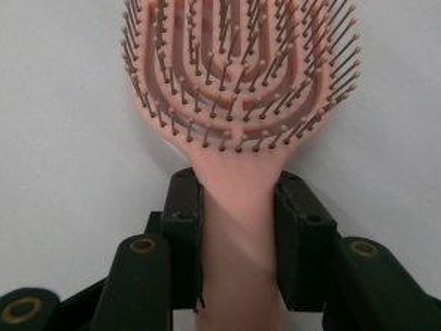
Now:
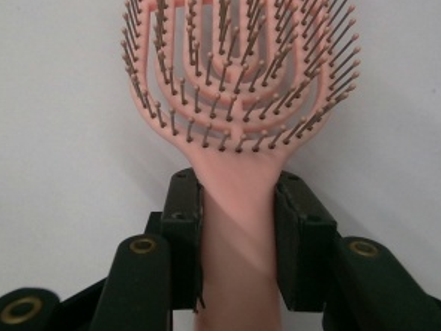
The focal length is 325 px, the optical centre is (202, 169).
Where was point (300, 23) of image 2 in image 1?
moved
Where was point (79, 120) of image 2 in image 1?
[25, 75]
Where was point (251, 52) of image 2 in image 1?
moved
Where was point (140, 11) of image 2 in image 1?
moved
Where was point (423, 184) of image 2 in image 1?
[428, 149]
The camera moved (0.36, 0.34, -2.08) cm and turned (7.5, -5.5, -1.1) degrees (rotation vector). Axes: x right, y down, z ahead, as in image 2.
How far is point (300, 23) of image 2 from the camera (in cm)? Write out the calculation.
In image 1: it moved, so can't triangulate
Depth ≈ 8.9 cm
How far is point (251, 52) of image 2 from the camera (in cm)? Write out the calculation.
In image 1: it moved, so can't triangulate
Depth ≈ 8.9 cm
